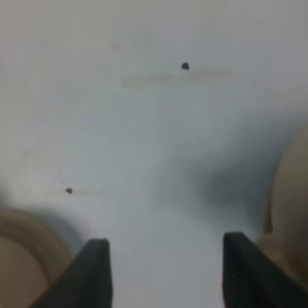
1. Estimate the distance from the camera to the surface at x=18, y=21.
1. 18.4cm
2. 26.7cm
1
2. Depth reading at the surface at x=97, y=234?
1. 71.4cm
2. 18.6cm
3. 36.5cm
2
3. Depth of the surface at x=30, y=74 from the viewer?
1. 10.4cm
2. 18.6cm
2
4. Please report the distance between the lens and the surface at x=181, y=275.
1. 18.1cm
2. 43.9cm
3. 28.2cm
4. 11.6cm
1
